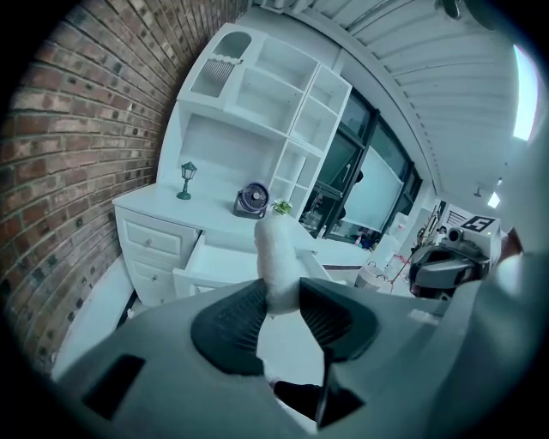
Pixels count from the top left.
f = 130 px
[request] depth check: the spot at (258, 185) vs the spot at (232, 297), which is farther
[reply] the spot at (258, 185)
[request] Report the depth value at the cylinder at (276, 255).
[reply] 113 mm
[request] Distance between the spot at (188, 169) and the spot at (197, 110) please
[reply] 470 mm
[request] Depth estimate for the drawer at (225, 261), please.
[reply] 508 mm
